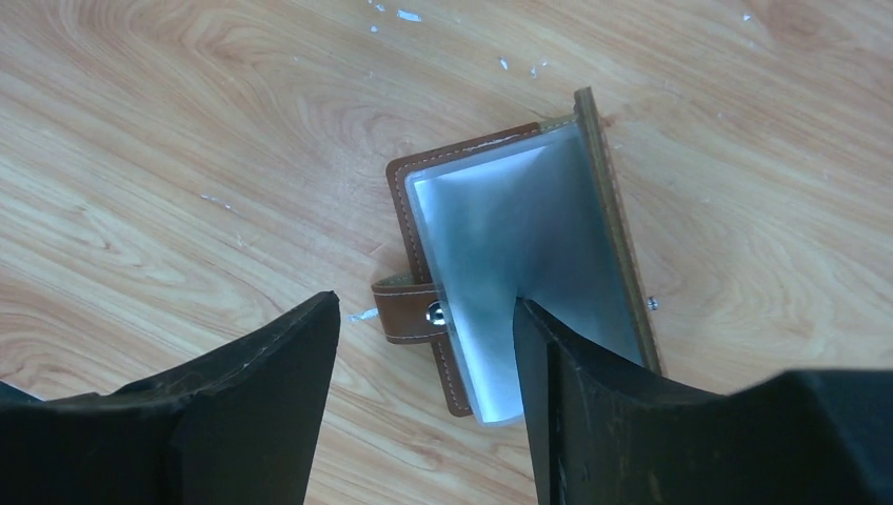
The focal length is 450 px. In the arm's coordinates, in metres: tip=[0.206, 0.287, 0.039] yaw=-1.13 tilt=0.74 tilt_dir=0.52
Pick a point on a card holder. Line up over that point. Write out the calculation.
Card holder: pixel (408, 297)
Going straight down, the gripper lands at: (425, 300)
Gap right in the picture ≈ -0.007 m
Gap up in the picture ≈ 0.000 m
Picture right, in the arm's axes = (cos(yaw), sin(yaw)) = (cos(-1.13), sin(-1.13)) = (0.427, -0.904)
Picture up, in the arm's axes = (-sin(yaw), cos(yaw)) = (0.904, 0.427)
Move = gap right × picture right + gap up × picture up = -0.007 × (0.427, -0.904) + 0.000 × (0.904, 0.427) = (-0.003, 0.006) m
New position = tip + move = (0.206, 0.287) + (-0.003, 0.006) = (0.203, 0.293) m
Length of the move = √((-0.003)² + 0.006²) = 0.007 m
Lined up before moving (within 0.02 m)? 0.007 < 0.02, so yes
